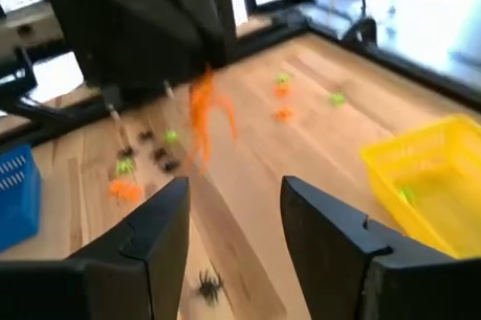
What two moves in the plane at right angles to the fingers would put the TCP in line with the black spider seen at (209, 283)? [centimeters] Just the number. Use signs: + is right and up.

(-1.0, -19.7)

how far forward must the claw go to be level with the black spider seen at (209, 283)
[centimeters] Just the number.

15.9

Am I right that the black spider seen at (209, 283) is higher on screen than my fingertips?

no

